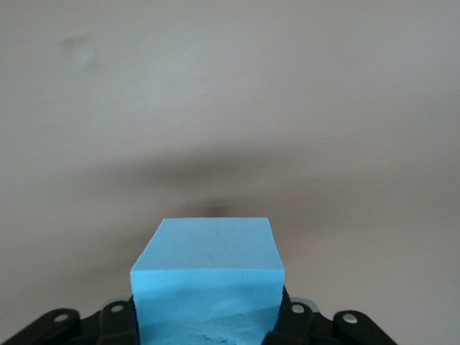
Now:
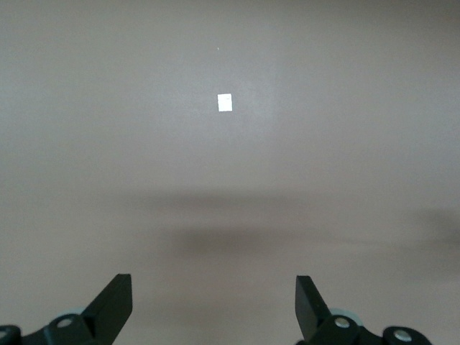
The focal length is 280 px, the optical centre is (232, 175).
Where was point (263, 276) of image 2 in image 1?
out of view
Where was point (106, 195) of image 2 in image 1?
out of view
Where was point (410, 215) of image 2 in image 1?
out of view
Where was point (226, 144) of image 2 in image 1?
[112, 158]
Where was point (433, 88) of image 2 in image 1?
out of view
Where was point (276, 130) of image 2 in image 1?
[207, 107]
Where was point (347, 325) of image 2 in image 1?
on the gripper
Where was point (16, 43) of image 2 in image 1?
out of view
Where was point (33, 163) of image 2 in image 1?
out of view
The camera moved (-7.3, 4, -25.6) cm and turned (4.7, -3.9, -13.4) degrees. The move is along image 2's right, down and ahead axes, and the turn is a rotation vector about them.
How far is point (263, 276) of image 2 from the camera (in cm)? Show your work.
Match in image 1: out of view, so can't triangulate
Depth by eye ~ 54.8 cm
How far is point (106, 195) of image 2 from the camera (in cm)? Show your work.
Match in image 1: out of view, so can't triangulate
Depth by eye ~ 51.6 cm
